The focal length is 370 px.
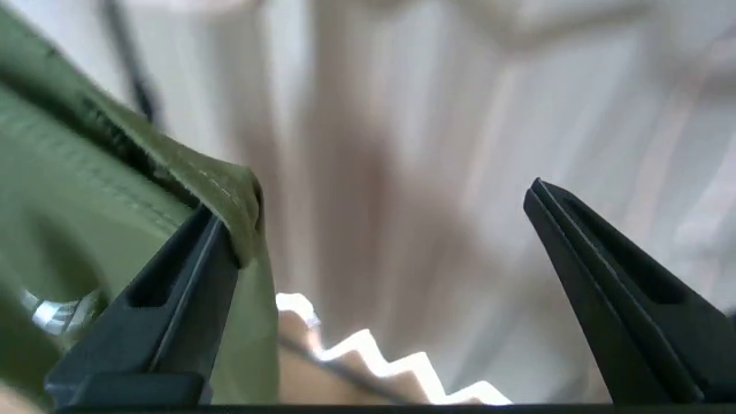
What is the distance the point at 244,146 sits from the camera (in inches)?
23.42

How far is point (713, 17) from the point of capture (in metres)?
0.347

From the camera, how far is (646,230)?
1.649ft

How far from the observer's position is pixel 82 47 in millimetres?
583
